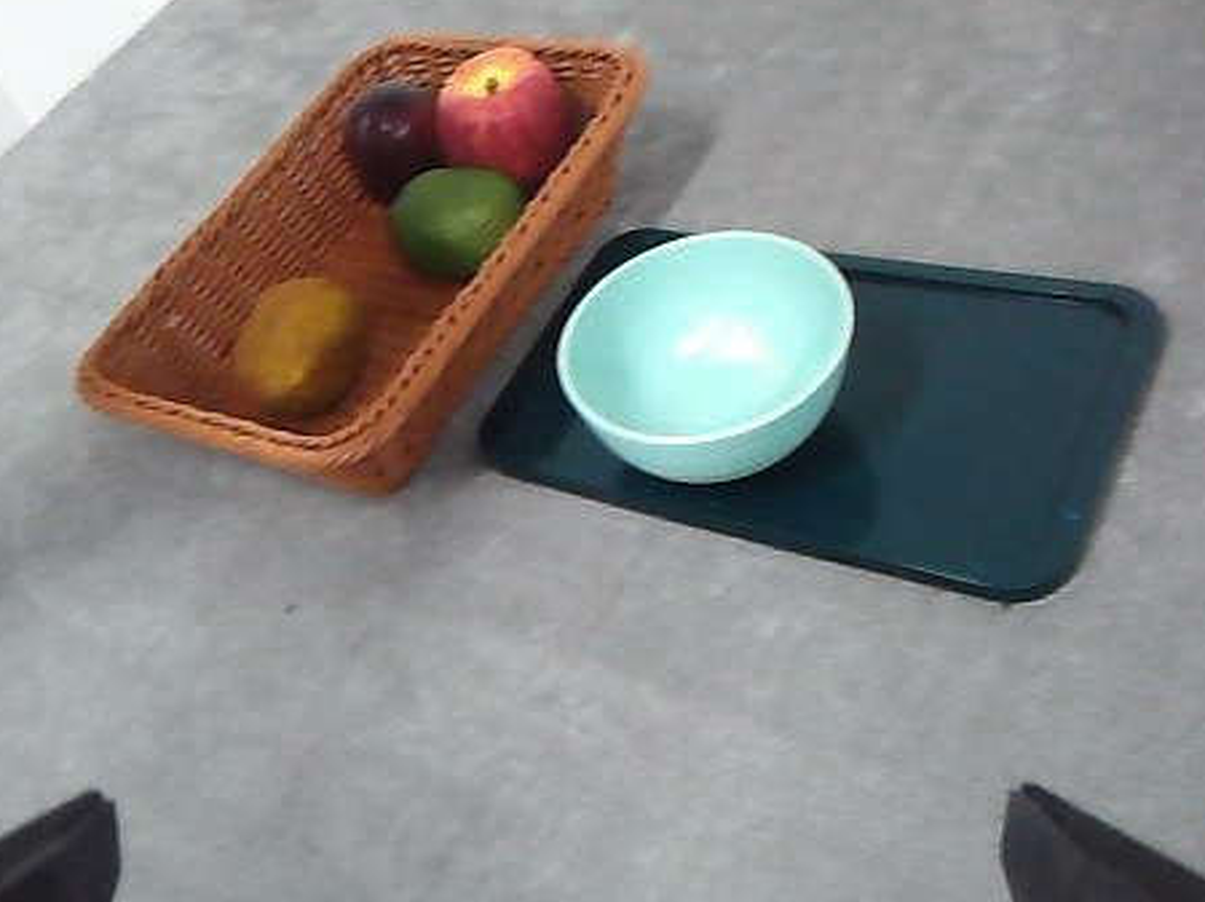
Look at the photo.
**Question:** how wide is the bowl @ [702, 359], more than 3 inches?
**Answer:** yes

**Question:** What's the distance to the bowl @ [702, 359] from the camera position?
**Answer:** Close to 21 inches.

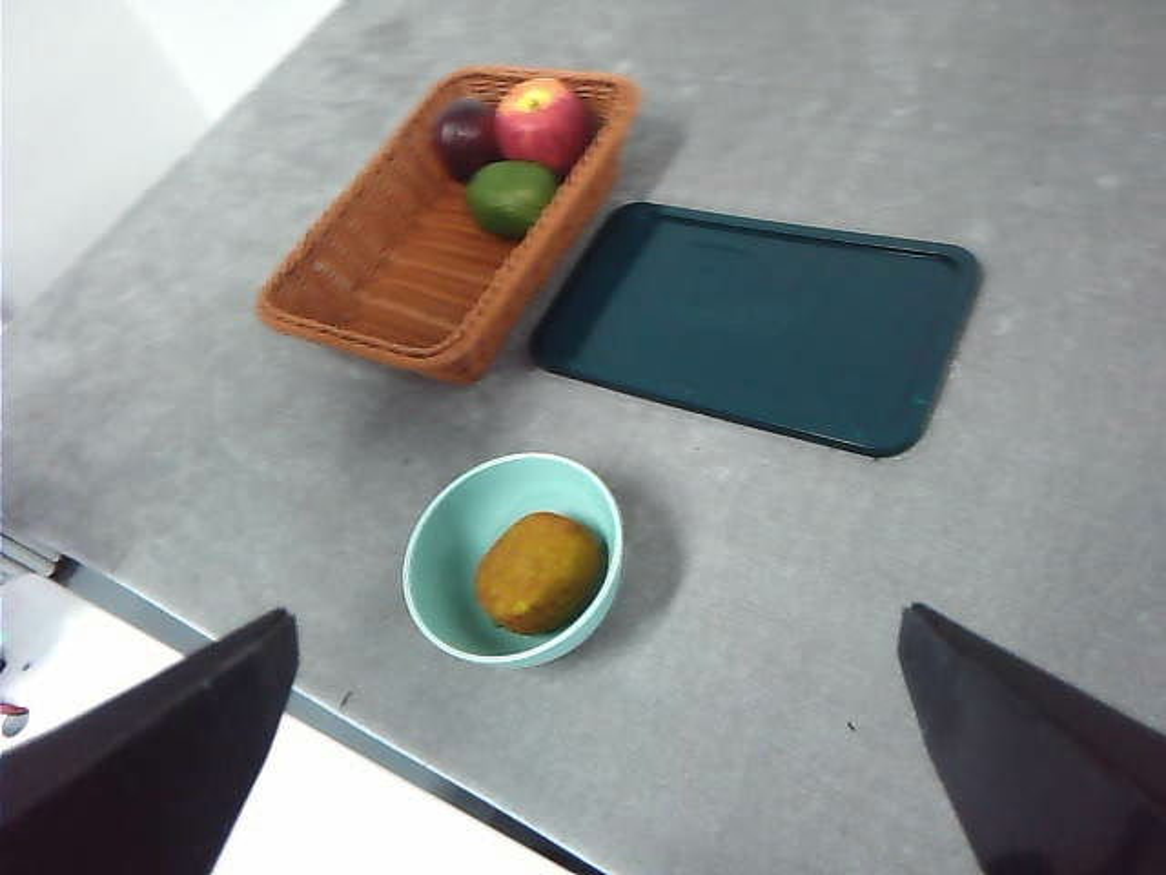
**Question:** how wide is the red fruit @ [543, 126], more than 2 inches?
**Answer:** yes

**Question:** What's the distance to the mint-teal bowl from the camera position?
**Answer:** Close to 19 inches.

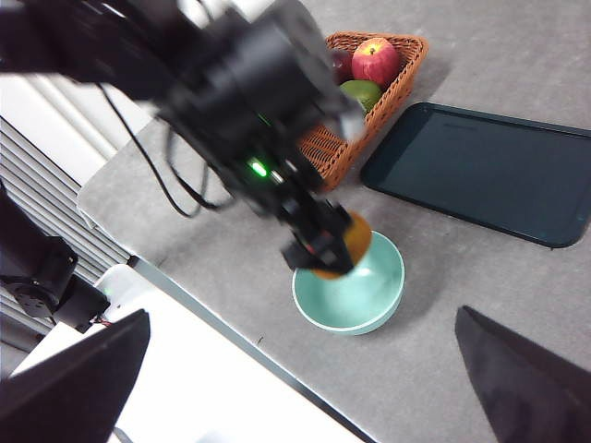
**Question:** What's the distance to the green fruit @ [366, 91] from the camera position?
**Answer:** Close to 23 inches.

